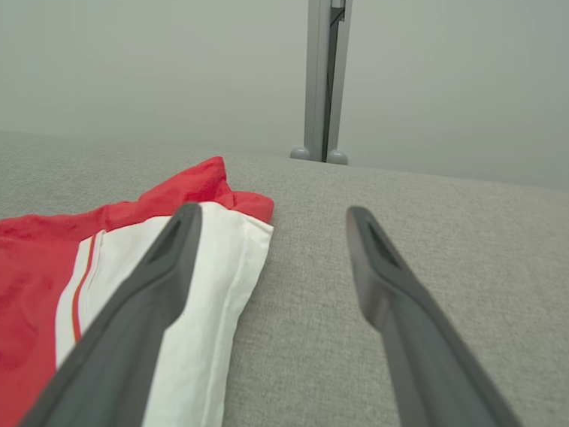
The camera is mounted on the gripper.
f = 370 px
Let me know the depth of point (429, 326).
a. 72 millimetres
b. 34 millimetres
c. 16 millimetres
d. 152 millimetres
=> a.
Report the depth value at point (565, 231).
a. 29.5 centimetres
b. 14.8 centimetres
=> a.
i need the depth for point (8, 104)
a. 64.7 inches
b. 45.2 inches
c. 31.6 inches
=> c.
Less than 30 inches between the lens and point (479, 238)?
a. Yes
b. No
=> a.
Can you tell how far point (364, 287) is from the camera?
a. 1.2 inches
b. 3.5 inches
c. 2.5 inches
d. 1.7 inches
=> b.
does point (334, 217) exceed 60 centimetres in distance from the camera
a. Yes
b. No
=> b.
